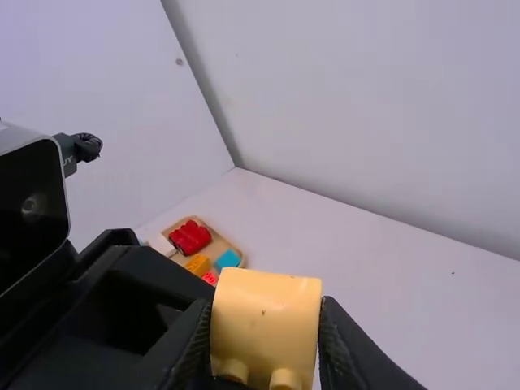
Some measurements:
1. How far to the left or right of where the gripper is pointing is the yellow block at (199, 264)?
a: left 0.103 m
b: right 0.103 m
a
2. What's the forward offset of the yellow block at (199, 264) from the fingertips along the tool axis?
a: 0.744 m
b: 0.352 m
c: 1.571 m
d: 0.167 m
b
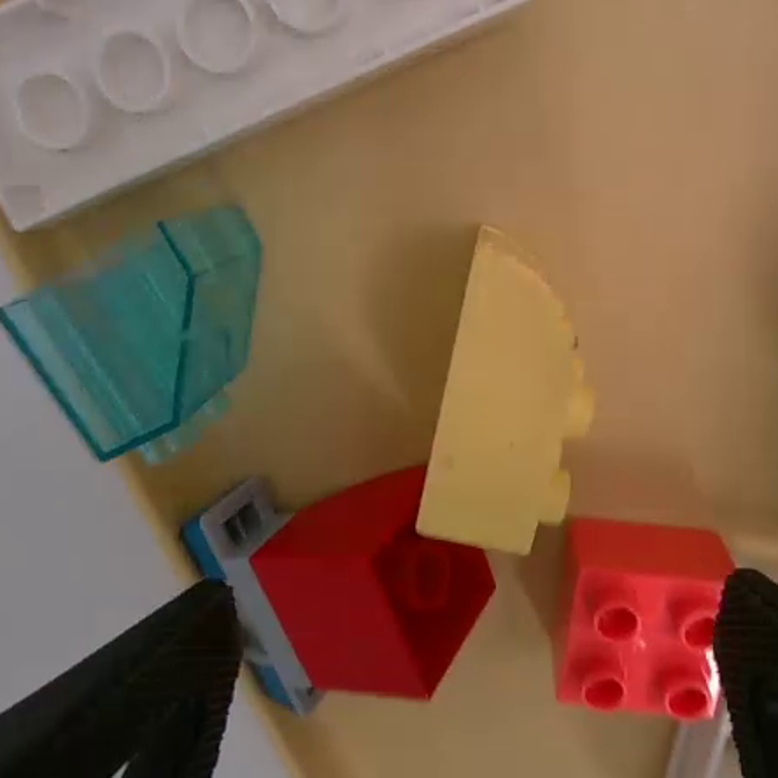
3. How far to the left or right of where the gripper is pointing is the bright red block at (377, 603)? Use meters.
left 0.018 m
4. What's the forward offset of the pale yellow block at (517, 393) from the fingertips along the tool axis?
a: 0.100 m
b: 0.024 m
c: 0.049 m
b
